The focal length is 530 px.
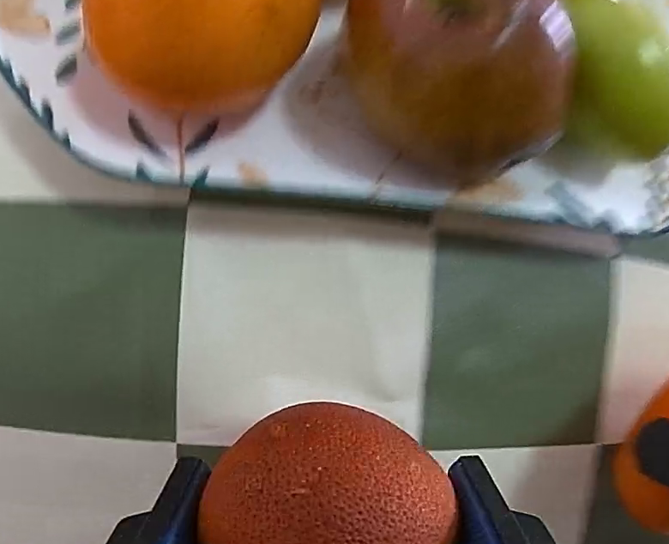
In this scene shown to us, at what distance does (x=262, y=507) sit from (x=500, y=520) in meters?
0.043

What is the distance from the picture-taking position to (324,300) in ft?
0.565

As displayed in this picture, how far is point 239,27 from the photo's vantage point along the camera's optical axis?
122 mm

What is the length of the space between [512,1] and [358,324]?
0.112 meters

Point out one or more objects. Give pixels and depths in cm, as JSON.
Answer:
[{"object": "dark red apple", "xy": [456, 54], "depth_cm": 12.5}]

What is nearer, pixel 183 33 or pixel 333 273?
pixel 183 33

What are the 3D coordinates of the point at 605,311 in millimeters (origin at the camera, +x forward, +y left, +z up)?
(192, -110, -14)

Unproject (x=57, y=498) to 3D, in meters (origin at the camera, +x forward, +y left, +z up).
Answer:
(0.152, 0.097, -0.077)

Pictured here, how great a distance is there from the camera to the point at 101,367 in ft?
0.519

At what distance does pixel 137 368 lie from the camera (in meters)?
0.160

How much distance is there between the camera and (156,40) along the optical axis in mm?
120

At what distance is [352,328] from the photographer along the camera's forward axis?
0.570 feet

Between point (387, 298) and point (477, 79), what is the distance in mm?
79

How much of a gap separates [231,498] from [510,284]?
0.133 m

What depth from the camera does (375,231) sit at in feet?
0.578

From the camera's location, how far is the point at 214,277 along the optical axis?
0.166 meters

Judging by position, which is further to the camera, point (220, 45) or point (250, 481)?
point (220, 45)

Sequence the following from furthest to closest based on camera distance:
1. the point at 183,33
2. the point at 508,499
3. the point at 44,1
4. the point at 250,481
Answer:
1. the point at 508,499
2. the point at 44,1
3. the point at 183,33
4. the point at 250,481
